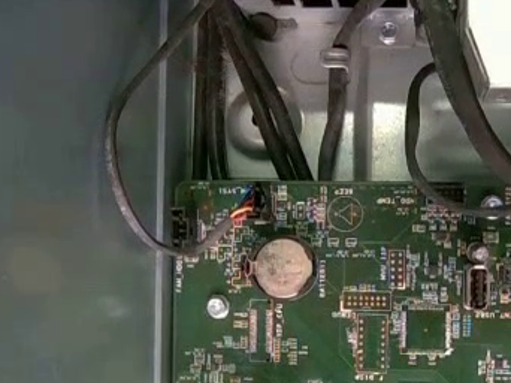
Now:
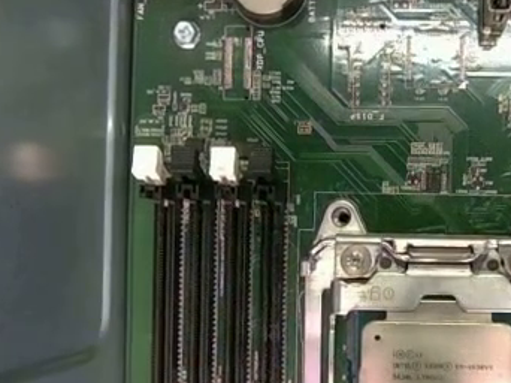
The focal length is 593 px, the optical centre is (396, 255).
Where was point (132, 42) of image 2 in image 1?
[171, 312]
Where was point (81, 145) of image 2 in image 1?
out of view
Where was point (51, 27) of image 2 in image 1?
[114, 349]
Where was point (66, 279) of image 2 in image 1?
out of view
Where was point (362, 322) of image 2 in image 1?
out of view
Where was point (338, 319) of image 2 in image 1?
out of view
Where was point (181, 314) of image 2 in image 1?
out of view
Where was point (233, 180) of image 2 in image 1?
out of view
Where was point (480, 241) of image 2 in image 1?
out of view
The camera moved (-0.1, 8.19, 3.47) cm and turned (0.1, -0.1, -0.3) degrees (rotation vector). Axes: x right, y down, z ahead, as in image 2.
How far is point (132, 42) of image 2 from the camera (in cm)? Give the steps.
Same point in image 1: (171, 312)
Lens distortion: small
Corrected for the turn = (171, 312) rotated by (-0.1, 0.1, 0.3) degrees = (172, 312)
Shift in y = 312 - 42 = 270 px
Pixels from centre = 312 - 255 = 57 px
Depth = (focal length * move down - pixels from centre * move ahead) / shift = (593 * 8.19 - 57 * 3.47) / 270 = (4856.67 - 197.79) / 270 = 4658.88 / 270 = 17.3 cm
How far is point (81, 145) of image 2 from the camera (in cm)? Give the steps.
Same point in image 1: out of view, so can't triangulate
Depth by eye: about 15.3 cm
